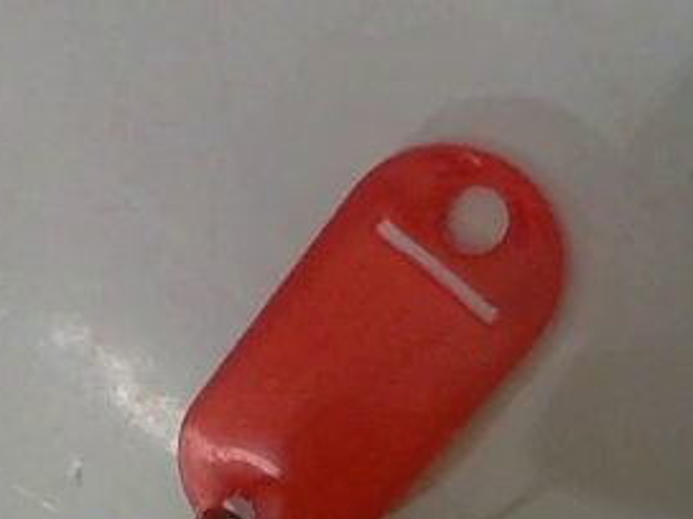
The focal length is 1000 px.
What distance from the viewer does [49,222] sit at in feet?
0.371

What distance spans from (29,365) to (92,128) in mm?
29

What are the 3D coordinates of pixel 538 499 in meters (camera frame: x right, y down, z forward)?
(0.018, 0.023, 0.097)

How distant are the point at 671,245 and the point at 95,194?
0.060m

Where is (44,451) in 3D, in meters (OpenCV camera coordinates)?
(-0.036, 0.023, 0.116)

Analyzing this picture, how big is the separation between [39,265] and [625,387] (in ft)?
0.212

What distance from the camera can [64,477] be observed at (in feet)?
0.379

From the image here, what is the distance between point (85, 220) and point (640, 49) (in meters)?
0.061

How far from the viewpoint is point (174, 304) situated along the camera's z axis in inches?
4.27

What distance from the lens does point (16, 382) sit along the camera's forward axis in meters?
0.117

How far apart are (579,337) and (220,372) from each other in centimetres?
3.5

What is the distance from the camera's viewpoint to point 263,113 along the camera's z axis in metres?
0.103

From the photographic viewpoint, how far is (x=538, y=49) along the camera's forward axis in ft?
0.306

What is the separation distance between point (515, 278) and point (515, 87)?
1.8 cm

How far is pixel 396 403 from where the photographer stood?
0.096 meters

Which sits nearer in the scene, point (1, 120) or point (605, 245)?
point (605, 245)

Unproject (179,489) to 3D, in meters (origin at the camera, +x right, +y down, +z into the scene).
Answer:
(-0.019, 0.025, 0.110)

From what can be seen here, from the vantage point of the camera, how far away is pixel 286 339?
9.9 cm

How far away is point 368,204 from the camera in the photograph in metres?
0.097
